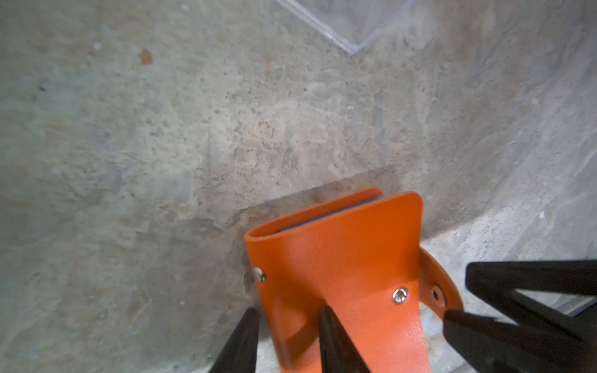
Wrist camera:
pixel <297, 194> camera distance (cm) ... 9.1
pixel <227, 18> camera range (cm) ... 6.9
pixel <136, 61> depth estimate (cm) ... 6.5
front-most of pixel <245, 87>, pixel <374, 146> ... pixel <245, 87>
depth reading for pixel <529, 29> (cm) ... 10.9
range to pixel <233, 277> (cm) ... 9.0
